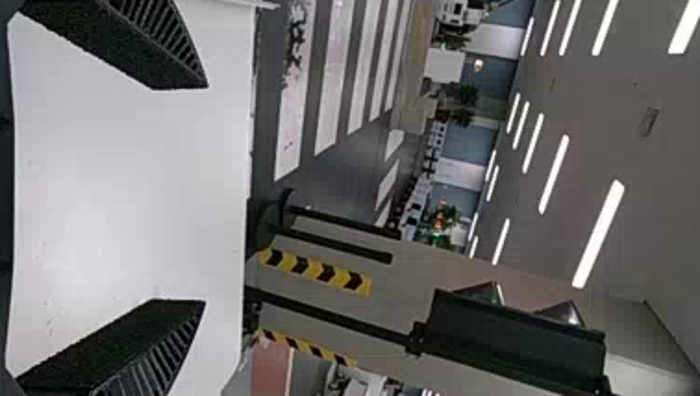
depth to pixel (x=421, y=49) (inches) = 279.1
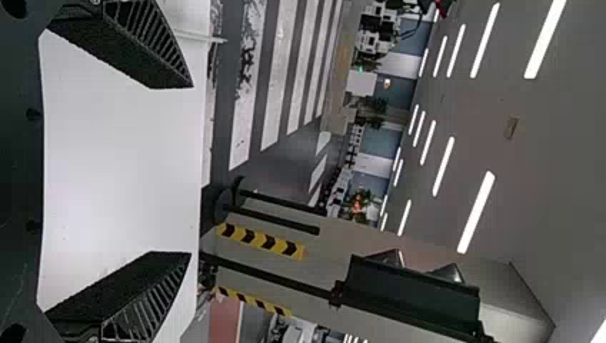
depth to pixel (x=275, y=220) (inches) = 100.2
